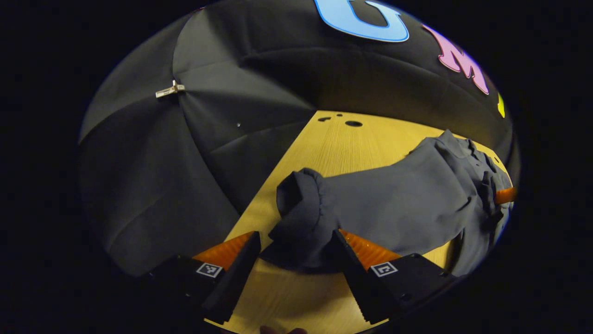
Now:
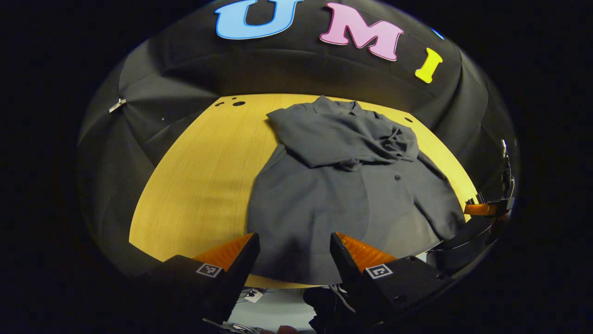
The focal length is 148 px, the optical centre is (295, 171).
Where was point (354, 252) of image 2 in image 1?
on the gripper
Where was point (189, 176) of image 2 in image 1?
hidden
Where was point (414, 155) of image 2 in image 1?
out of view
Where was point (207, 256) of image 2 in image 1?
on the gripper
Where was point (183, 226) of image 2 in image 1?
out of view
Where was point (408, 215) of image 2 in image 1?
out of view
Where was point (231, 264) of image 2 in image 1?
on the gripper
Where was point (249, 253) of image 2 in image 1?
on the gripper
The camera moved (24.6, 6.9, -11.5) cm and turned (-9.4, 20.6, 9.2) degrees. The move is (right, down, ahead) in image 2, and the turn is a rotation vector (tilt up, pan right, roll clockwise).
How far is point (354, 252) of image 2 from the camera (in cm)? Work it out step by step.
In image 1: it moves with the camera, so can't triangulate
Depth ≈ 9.6 cm
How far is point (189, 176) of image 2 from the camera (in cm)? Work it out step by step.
In image 1: hidden, so can't triangulate
Depth ≈ 25.0 cm
